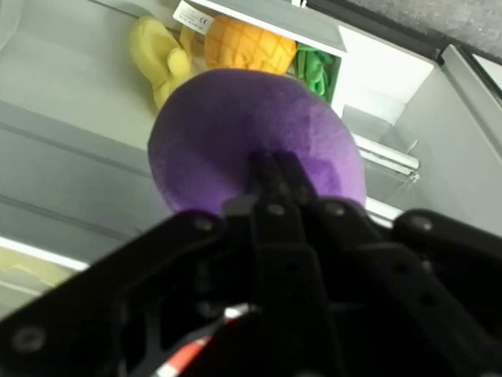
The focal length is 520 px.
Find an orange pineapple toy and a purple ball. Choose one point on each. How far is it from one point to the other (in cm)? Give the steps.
Orange pineapple toy: pixel (247, 47), depth ≈ 54.2 cm
Purple ball: pixel (240, 111), depth ≈ 17.4 cm
Offset in the image plane ≈ 9.0 cm
Depth offset = 54.2 − 17.4 = 36.8 cm
Straight-line distance = √(offset in the image plane² + depth offset²) = √(9.0² + 36.8²) = 37.9 cm
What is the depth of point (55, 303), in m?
0.095
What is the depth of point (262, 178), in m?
0.150
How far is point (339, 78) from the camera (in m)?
0.537
